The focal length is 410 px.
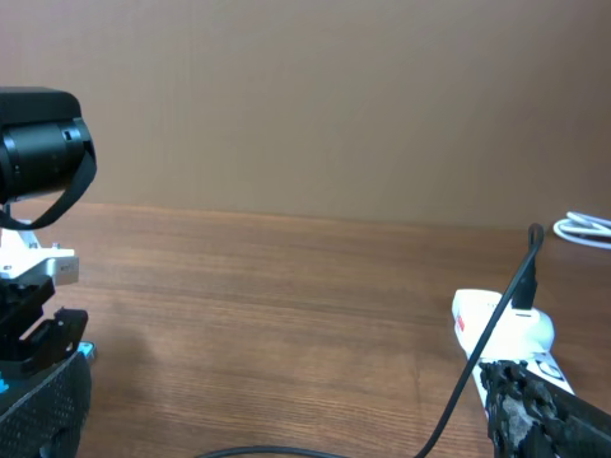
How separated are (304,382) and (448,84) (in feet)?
1.407

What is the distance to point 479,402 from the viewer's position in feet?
1.069

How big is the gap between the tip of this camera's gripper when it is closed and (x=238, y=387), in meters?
0.256

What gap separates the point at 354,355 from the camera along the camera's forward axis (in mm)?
368

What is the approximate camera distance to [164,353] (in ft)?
1.173

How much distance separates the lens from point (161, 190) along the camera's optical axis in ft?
2.139

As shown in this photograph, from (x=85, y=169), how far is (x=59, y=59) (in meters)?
0.422

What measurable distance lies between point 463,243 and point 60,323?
497 mm

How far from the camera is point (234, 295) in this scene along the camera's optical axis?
441 millimetres

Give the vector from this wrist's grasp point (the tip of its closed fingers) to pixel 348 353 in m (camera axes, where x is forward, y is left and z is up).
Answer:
(0.276, -0.042, -0.076)

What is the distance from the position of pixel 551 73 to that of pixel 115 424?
62.0cm

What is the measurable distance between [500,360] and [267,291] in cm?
23.4

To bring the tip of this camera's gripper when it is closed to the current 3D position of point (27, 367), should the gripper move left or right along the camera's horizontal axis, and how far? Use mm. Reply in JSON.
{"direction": "left", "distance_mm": 161}

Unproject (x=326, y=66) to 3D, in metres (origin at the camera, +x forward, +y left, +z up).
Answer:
(0.554, -0.028, 0.218)

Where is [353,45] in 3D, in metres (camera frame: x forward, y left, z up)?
(0.540, -0.062, 0.241)

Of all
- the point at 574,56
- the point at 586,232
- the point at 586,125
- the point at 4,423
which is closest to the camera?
the point at 4,423

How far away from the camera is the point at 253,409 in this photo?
0.310m

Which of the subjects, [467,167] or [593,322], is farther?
[467,167]

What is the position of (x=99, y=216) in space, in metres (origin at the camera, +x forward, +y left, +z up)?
(0.615, 0.313, 0.018)

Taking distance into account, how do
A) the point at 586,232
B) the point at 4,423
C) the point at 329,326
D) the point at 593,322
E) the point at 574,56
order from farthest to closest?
the point at 586,232, the point at 574,56, the point at 593,322, the point at 329,326, the point at 4,423

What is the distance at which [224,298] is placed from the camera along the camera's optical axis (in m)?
0.437

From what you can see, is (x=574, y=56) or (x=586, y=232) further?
(x=586, y=232)

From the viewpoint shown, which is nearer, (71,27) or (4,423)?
(4,423)

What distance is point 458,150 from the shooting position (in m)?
0.591

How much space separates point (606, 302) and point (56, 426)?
547 millimetres

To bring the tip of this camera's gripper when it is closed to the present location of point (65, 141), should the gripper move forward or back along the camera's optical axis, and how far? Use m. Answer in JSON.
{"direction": "forward", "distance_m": 0.164}

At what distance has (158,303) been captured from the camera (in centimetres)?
42.3
